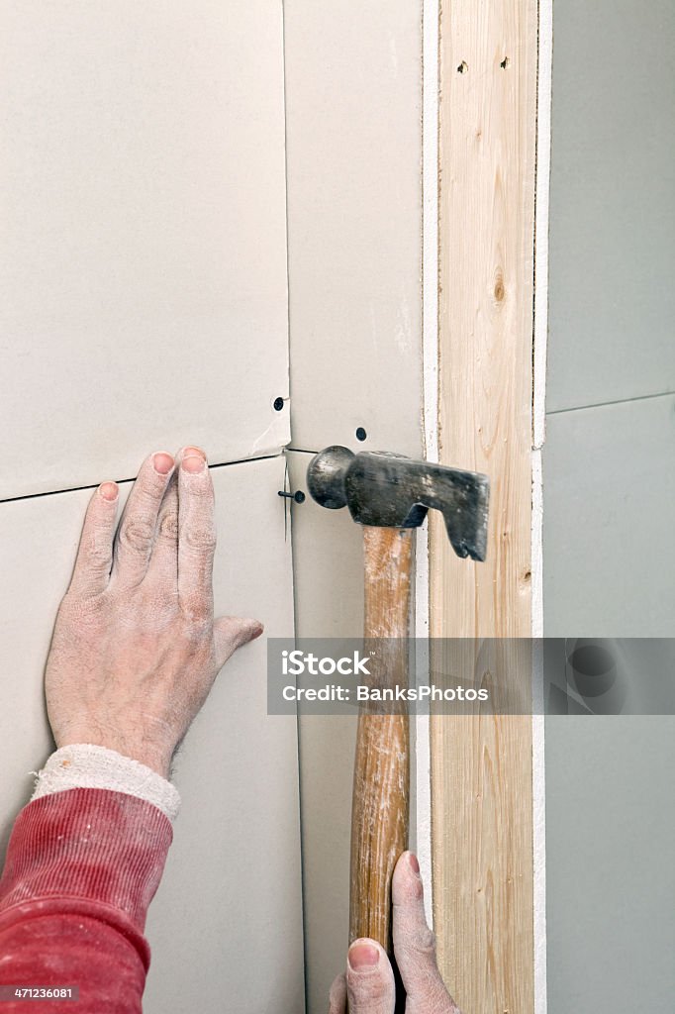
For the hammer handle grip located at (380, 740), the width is 33 mm.
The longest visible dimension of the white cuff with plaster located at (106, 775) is 86 mm.
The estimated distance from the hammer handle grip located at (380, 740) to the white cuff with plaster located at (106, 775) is 190 mm.
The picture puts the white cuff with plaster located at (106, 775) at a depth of 913 mm.
